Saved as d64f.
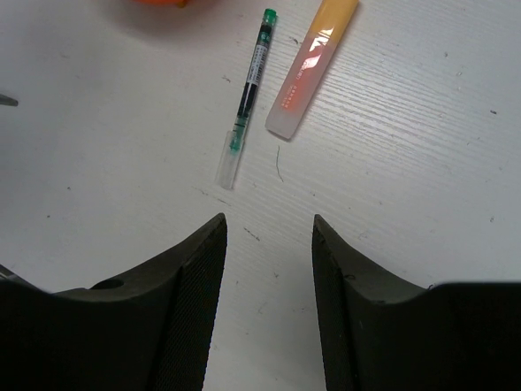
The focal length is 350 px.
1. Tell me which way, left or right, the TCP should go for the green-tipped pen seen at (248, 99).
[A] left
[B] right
A
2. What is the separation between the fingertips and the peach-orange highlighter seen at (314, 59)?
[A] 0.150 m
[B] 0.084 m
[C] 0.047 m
A
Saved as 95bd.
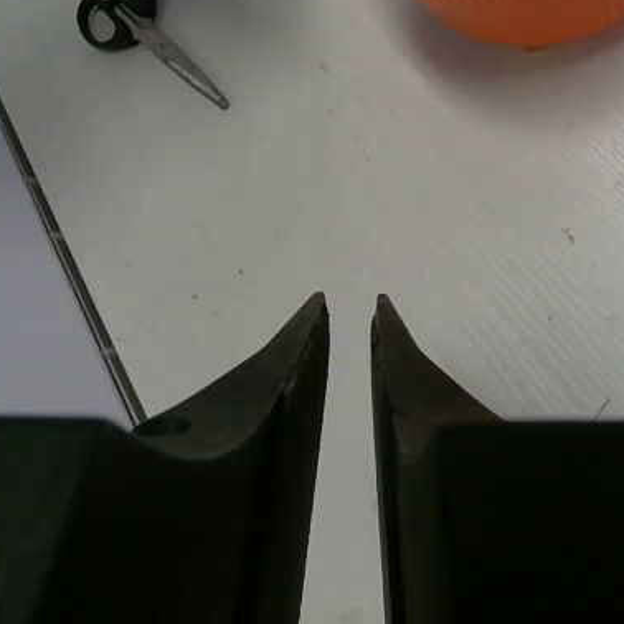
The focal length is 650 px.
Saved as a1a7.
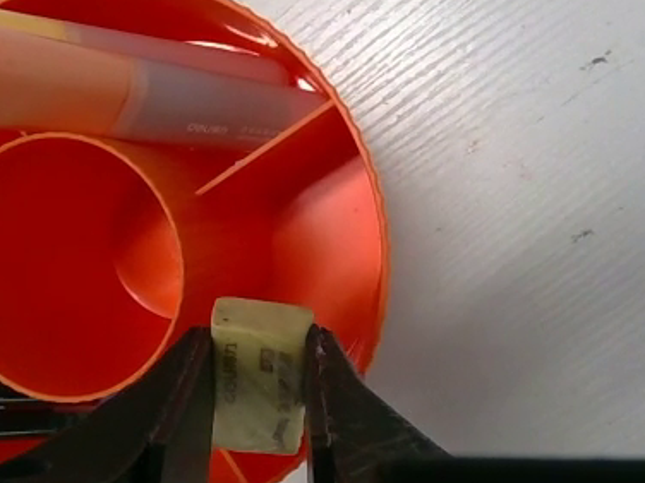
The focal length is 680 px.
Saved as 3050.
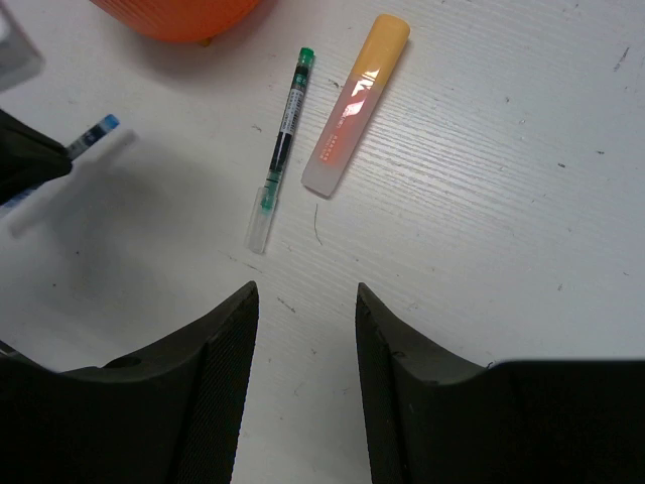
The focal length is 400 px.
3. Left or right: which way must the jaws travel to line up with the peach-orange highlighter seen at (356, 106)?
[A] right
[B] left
A
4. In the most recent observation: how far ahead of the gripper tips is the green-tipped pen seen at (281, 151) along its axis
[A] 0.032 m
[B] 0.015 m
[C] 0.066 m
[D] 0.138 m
D
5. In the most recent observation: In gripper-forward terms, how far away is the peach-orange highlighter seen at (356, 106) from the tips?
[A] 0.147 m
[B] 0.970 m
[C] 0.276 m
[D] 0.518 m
A
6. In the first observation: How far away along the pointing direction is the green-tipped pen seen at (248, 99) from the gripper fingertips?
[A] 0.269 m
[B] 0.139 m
B
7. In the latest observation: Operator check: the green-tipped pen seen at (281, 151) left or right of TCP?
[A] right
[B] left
B
